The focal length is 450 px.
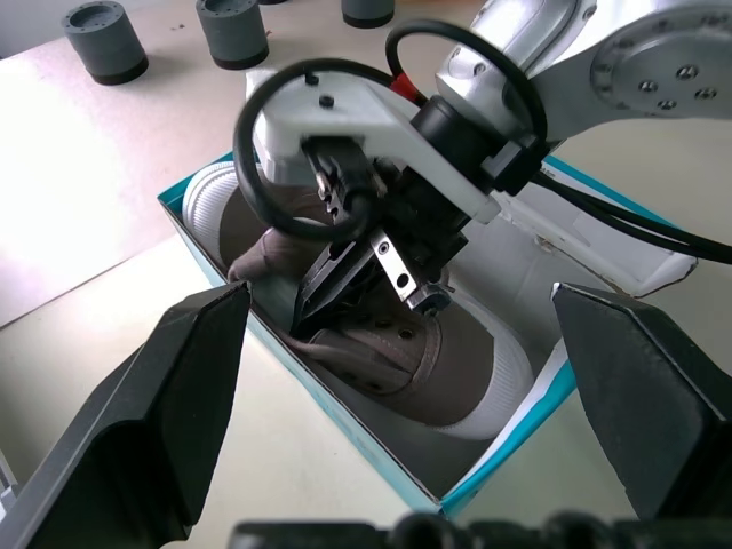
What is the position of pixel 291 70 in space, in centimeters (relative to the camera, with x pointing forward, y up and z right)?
(14.8, 6.8, -2.4)

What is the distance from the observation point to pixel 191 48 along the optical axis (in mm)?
441

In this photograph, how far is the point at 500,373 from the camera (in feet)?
0.641

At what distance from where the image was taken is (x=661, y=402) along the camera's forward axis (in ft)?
0.216

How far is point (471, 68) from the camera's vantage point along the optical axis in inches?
6.36

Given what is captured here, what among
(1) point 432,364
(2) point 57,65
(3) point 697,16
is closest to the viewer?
(3) point 697,16

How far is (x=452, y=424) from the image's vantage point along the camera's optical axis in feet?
0.658

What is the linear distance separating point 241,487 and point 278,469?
0.063 feet

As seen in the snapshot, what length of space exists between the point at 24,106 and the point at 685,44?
1.580ft

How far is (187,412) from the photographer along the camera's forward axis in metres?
0.067

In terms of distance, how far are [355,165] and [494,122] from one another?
2.35 inches

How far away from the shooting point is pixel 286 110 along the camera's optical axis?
0.141 meters

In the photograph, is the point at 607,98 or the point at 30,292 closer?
the point at 607,98

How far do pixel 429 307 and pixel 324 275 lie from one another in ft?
0.174

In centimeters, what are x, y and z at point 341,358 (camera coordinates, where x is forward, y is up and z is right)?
(19.3, -3.5, -1.0)

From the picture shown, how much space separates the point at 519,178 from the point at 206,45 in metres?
0.398

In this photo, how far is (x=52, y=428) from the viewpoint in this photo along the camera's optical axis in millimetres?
240

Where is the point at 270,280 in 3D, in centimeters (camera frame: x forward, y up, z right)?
(21.4, -0.2, -4.4)

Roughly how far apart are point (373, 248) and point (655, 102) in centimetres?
11.0

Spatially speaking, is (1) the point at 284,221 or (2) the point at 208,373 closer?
(2) the point at 208,373

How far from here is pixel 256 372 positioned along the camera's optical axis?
25.1cm

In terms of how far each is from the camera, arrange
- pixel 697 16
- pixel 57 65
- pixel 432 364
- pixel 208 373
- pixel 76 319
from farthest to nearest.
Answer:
1. pixel 57 65
2. pixel 76 319
3. pixel 432 364
4. pixel 697 16
5. pixel 208 373

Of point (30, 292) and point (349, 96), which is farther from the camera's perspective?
point (30, 292)
